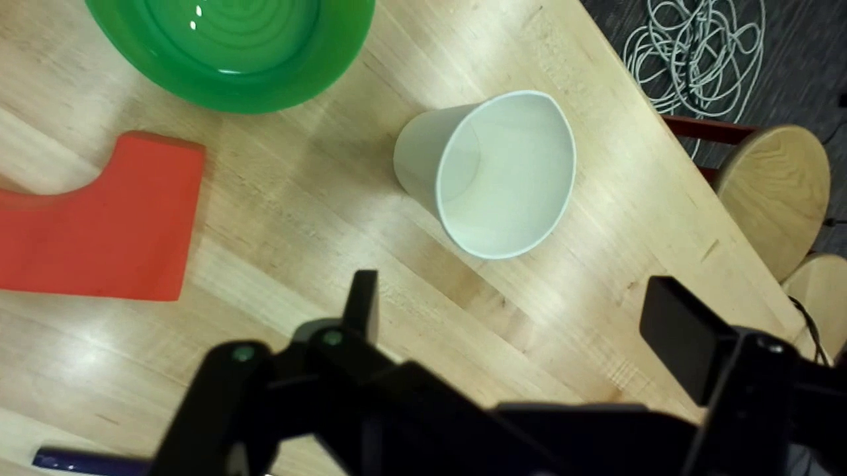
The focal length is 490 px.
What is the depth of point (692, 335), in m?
0.13
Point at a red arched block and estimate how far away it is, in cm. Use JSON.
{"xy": [126, 225], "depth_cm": 22.4}
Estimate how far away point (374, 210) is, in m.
0.31
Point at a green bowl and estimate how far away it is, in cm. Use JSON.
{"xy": [237, 59], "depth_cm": 25.3}
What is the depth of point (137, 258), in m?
0.23
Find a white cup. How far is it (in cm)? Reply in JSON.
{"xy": [490, 176], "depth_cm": 29.7}
